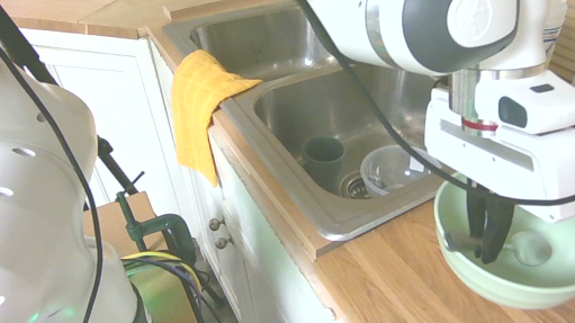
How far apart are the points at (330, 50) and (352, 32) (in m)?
0.058
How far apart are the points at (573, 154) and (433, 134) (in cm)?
17.6
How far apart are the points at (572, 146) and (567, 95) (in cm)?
4.5
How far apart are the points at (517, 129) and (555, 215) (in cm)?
7.7
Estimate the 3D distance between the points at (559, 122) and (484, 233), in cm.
16.6
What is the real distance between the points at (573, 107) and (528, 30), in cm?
7.4
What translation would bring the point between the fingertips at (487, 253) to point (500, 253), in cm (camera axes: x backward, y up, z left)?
0.9, 0.2, -1.0
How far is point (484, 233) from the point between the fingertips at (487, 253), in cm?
3.5
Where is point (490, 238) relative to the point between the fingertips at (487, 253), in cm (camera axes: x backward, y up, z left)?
2.7, 2.4, 0.8
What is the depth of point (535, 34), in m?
0.381
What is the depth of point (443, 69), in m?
0.340
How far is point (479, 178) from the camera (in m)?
0.451
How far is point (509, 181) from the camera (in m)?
0.409
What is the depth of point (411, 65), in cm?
35.0
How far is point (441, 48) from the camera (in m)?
0.323
